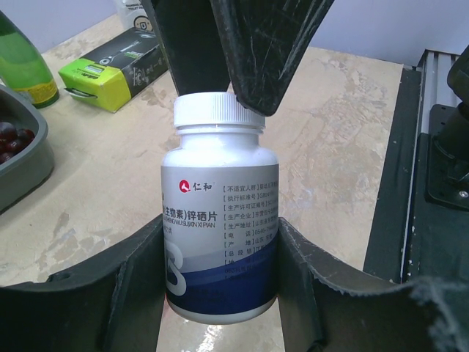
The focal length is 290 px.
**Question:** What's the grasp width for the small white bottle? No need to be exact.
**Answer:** about 5 centimeters

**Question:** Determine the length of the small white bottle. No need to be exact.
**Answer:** about 9 centimeters

